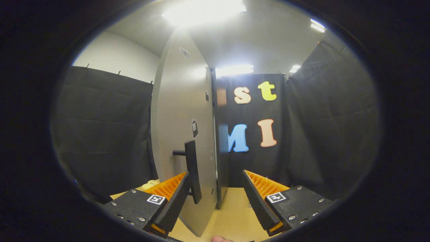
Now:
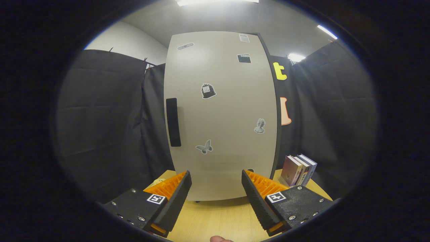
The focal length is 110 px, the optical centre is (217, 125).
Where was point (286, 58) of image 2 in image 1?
[278, 74]
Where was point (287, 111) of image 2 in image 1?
[273, 132]
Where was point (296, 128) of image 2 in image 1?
[282, 149]
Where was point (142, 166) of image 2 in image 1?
[144, 172]
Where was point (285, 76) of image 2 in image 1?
[274, 96]
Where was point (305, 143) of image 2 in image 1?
[291, 163]
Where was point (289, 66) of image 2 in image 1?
[280, 82]
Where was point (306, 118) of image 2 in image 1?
[295, 138]
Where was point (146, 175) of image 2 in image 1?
[147, 179]
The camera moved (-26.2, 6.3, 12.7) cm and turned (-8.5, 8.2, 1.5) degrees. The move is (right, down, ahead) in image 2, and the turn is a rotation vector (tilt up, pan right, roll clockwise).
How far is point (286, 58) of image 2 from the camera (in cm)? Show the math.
In image 1: (278, 74)
Lens distortion: too large to triangulate
Estimated depth ~ 87.6 cm
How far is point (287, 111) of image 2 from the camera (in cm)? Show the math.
In image 1: (273, 132)
Lens distortion: too large to triangulate
Estimated depth ~ 87.5 cm
